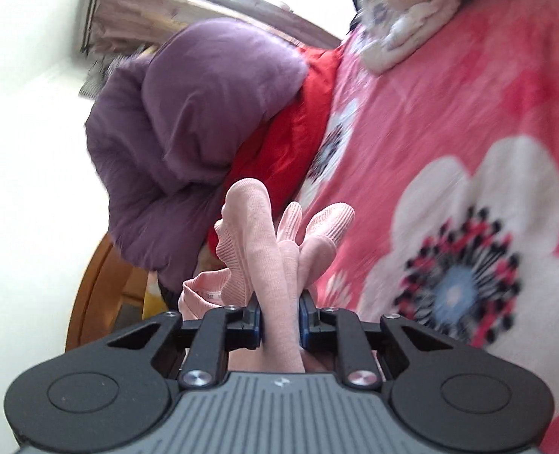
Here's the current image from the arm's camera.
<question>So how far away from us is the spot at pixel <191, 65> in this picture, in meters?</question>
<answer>Somewhere near 0.515 meters.</answer>
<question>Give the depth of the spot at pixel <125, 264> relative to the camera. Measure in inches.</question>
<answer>50.4 inches, roughly.</answer>
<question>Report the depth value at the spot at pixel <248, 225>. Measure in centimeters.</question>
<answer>13.2 centimeters, roughly.</answer>
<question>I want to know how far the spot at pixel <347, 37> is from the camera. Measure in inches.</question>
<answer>Approximately 30.6 inches.</answer>
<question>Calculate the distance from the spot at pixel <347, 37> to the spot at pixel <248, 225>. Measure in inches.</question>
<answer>Close to 37.1 inches.</answer>
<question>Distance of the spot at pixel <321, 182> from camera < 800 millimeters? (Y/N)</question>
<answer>Y</answer>
